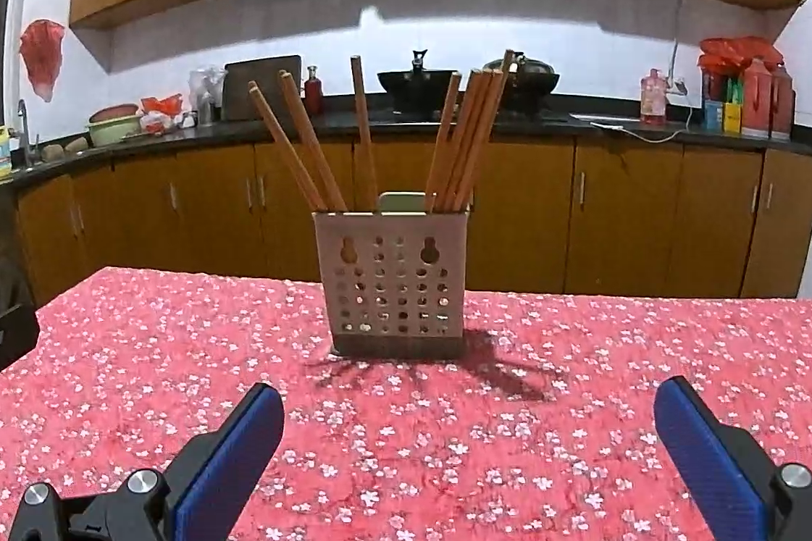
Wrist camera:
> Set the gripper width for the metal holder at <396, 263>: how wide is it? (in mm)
Around 127 mm across.
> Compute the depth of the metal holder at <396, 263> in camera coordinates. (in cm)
I'd estimate 37.6 cm.
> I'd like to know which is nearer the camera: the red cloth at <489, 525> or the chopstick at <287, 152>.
The red cloth, I think.
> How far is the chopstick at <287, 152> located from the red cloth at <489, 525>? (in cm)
The distance is about 30.8 cm.
